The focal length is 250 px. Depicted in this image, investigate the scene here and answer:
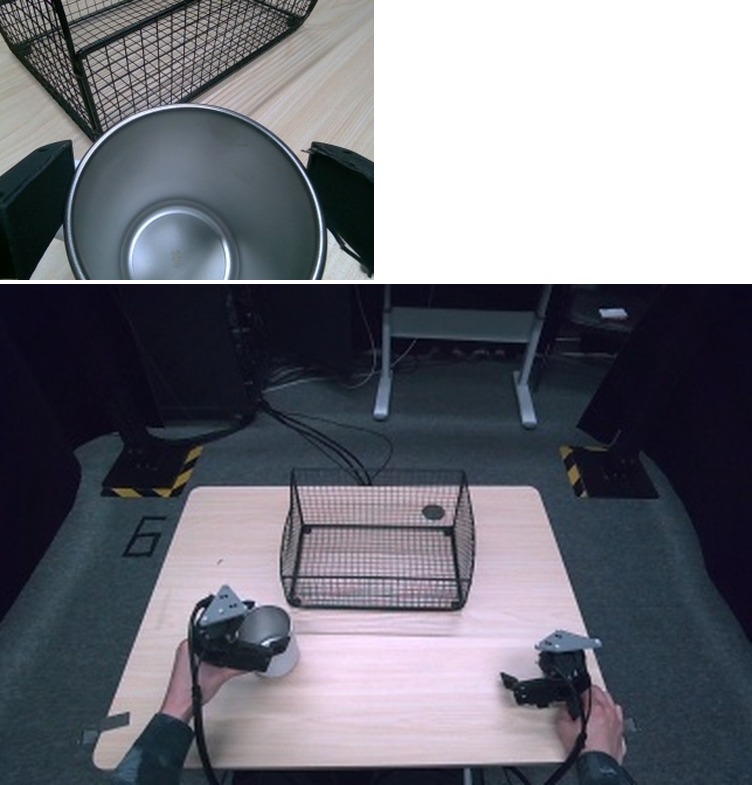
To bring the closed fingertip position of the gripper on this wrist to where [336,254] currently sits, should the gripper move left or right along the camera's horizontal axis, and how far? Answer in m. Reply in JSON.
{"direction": "right", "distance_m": 0.098}

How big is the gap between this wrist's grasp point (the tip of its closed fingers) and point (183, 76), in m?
0.181

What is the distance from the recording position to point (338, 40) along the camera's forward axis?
1.121ft

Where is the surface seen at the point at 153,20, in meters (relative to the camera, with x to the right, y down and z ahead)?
(-0.021, -0.074, 0.155)

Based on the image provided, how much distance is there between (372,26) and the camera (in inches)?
14.50

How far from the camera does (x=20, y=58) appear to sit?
0.274m

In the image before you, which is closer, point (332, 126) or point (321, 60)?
point (332, 126)

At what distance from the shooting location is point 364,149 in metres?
0.234

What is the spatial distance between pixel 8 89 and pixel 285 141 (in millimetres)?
282

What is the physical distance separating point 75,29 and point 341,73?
33.1cm

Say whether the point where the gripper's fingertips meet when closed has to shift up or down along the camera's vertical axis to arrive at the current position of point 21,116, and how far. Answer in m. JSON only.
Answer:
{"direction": "up", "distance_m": 0.031}

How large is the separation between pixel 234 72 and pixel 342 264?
7.90 inches

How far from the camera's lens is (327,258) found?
17.5 centimetres

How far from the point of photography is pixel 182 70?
0.919 ft

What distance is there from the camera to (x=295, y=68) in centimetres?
30.0

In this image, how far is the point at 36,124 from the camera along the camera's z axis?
22.8 cm

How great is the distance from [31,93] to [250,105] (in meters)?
0.225

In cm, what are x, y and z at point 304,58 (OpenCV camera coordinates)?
(13.9, -9.7, 31.2)

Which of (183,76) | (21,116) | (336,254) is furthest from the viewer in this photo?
(183,76)

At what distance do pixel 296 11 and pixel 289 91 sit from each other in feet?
0.563

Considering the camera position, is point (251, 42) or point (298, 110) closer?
point (298, 110)

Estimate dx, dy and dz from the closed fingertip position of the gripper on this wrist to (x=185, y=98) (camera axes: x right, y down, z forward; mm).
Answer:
(-3, -49, 142)

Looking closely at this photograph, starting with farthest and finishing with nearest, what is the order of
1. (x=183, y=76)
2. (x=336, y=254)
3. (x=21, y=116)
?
(x=183, y=76)
(x=21, y=116)
(x=336, y=254)

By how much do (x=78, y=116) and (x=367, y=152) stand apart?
10.14 inches

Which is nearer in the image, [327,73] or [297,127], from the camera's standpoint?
[297,127]

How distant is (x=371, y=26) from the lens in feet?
1.208

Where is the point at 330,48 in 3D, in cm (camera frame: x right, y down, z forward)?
(17.8, -11.5, 32.9)
